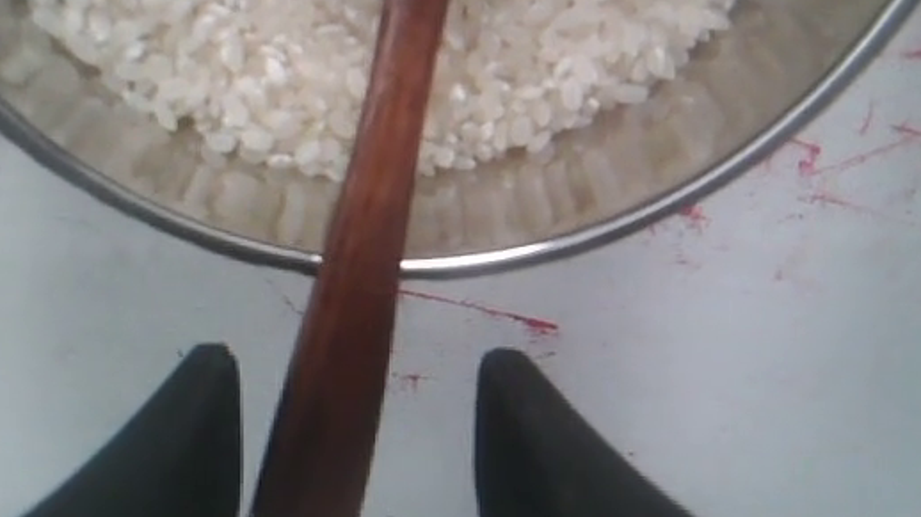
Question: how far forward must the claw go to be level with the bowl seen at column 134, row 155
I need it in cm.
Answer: ~2 centimeters

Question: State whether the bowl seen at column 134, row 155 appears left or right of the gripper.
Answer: Left

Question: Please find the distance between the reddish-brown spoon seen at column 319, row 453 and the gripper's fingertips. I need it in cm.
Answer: ~1 centimeter

